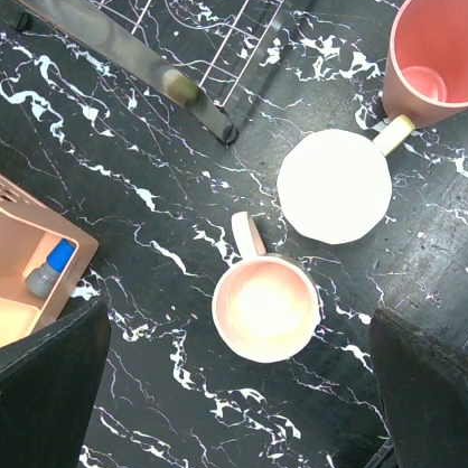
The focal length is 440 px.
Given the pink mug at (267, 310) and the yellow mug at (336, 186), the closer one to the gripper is the yellow mug.
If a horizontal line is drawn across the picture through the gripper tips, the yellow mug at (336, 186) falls above it.
